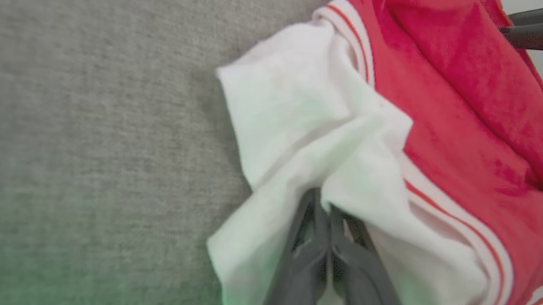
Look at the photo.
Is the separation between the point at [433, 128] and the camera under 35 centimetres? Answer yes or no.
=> Yes.
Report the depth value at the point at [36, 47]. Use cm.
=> About 8.1 centimetres.
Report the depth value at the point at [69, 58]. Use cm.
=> About 8.4 centimetres.
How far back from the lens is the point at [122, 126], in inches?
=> About 3.4 inches.
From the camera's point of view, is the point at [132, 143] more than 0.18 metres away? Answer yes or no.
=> No.
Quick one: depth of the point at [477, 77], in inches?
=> About 6.9 inches.
